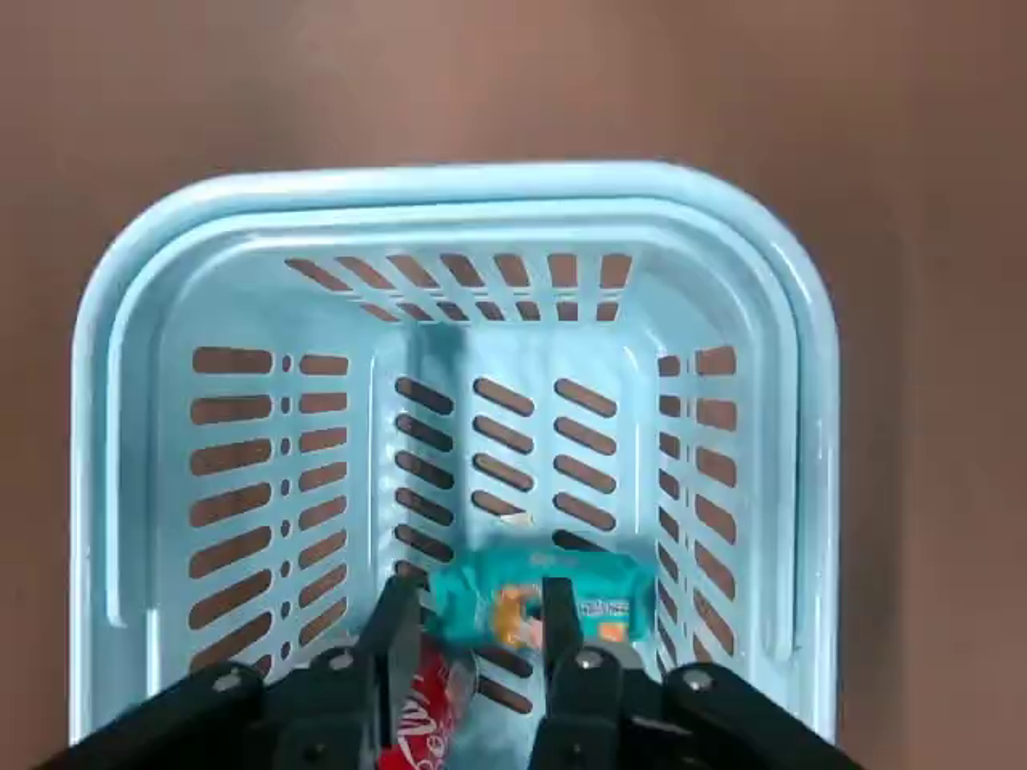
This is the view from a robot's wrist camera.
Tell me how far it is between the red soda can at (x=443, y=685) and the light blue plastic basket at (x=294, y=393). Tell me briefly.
My estimate is 166mm.
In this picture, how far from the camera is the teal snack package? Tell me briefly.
337mm, roughly.
